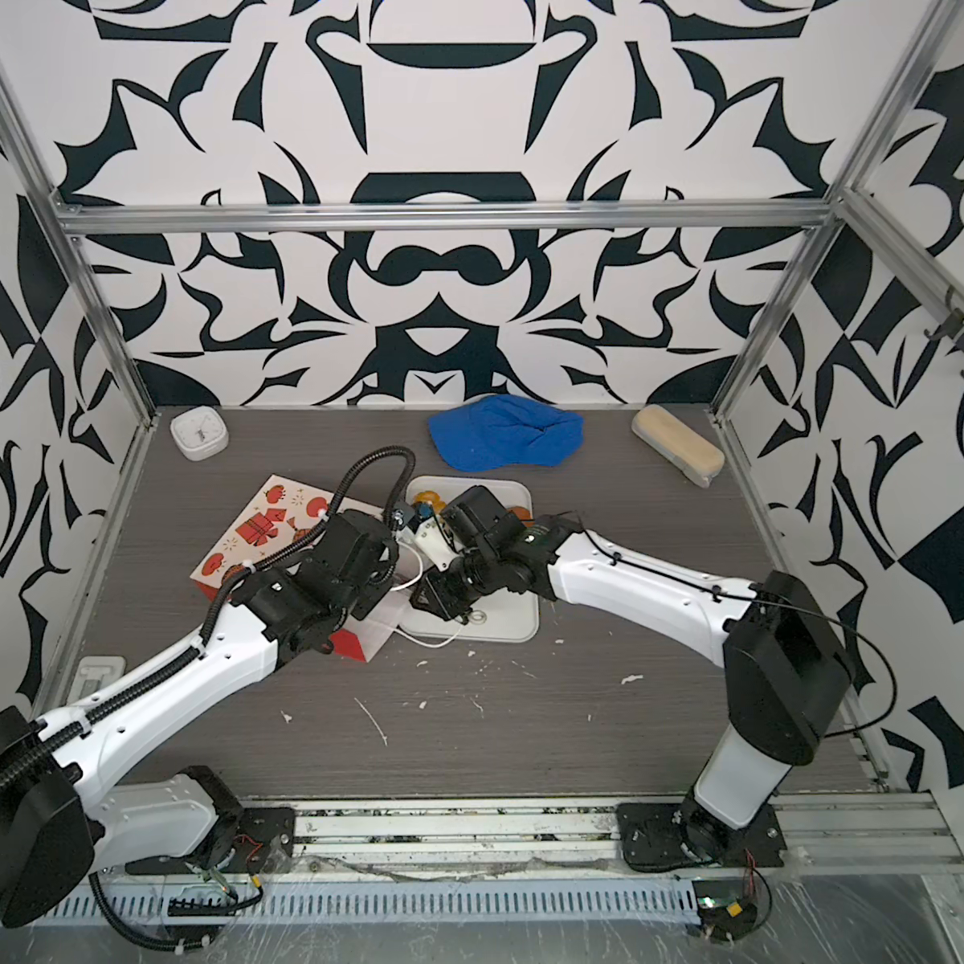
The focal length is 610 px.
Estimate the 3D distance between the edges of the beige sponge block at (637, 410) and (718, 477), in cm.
18.9
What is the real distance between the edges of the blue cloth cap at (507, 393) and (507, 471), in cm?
16.9
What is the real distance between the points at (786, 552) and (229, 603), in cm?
99.0
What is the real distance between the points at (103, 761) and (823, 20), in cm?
110.8
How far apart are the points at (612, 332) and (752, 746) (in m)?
0.809
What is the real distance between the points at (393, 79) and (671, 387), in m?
0.796
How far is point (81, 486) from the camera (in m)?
1.008
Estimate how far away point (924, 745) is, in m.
0.795
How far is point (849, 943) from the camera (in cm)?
68.5
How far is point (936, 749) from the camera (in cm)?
77.3
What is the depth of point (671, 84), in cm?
82.5
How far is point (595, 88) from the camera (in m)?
0.826
